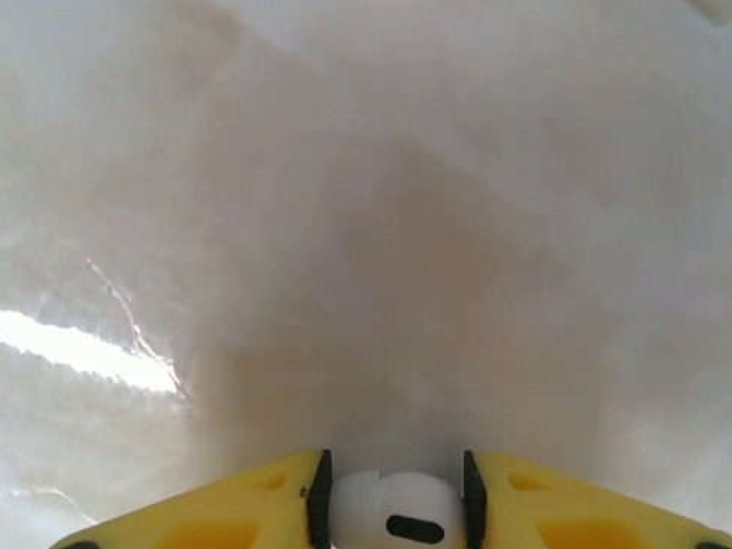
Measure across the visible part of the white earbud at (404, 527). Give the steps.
Real span ≈ 1.9 cm
Edge pixels: (330, 527), (464, 527)
Span in the image = 464 − 330 = 134 px
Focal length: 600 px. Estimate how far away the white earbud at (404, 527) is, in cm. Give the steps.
Depth = focal length × real span ÷ span in the image = 600 × 1.9 ÷ 134 = 8.5 cm
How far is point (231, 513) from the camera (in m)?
0.070
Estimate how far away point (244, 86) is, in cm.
7.7
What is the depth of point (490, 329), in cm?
8.9
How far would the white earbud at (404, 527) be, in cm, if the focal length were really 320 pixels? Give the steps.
Depth = focal length × real span ÷ span in the image = 320 × 1.9 ÷ 134 = 4.5 cm
